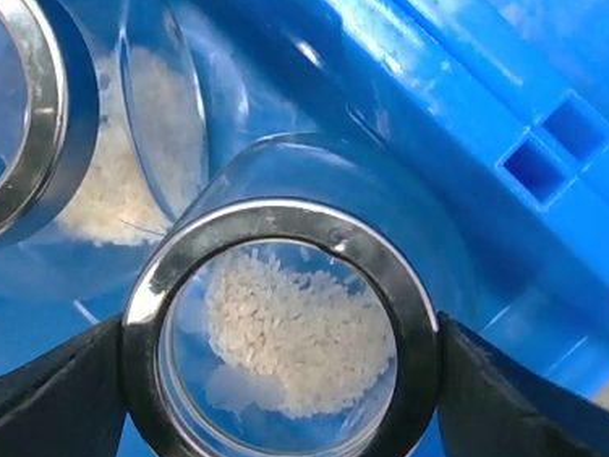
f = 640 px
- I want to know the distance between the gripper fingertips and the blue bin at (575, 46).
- 155 mm
